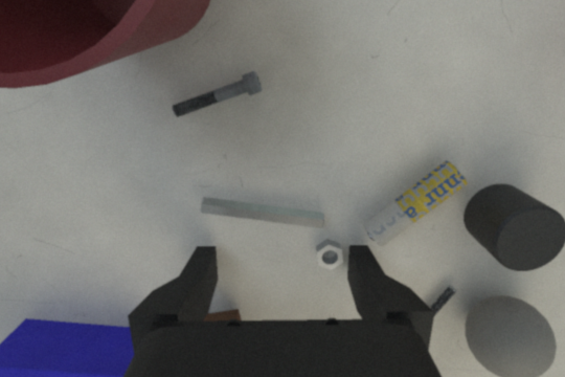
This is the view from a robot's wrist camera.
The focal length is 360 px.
Input: Which way is the bolt near (443, 298) from the gripper, left or right?
Output: right
Input: State the lateral offset of the battery with respect to the gripper tips. [centimeters]
Output: right: 6.1 centimetres
Input: How far apart are the fingertips and the driver bit (centimeters)?
Output: approximately 3.1 centimetres
Input: How far left/right must the TCP travel to sit in line with the bolt near (220, 94) (centimeters)?
Output: left: 2.6 centimetres
Input: In the end effector frame, what up/down move lines me up with the battery (centimeters)?
Output: up: 3.7 centimetres
Input: What's the left-right and up-down distance between where the gripper is pointing and the nut (centimeters)?
Output: right: 2.4 centimetres; up: 0.0 centimetres
Input: teleop check: sideways distance from claw to the ball near (510, 338) (centimeters)?
Output: right: 10.5 centimetres
Input: Check whether pixel (10, 136) lies right of the TCP. Write 1 for yes and 0 for no.
Output: 0
